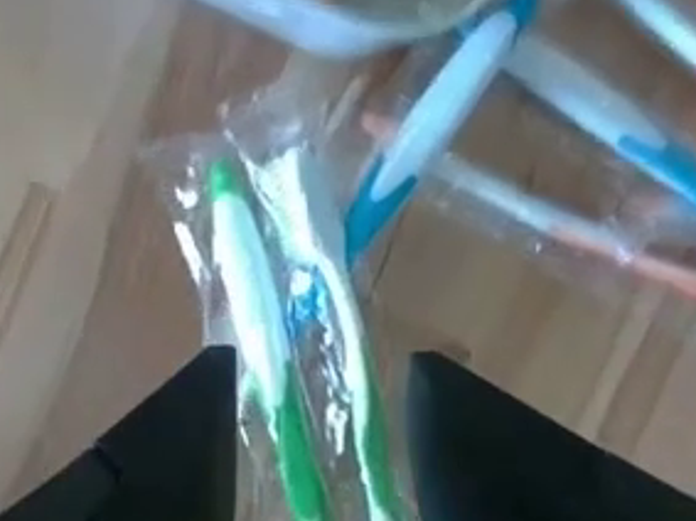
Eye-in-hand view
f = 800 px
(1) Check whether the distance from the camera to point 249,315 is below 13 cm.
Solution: No
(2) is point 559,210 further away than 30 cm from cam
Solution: No
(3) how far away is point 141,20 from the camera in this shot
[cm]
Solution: 22.7 cm
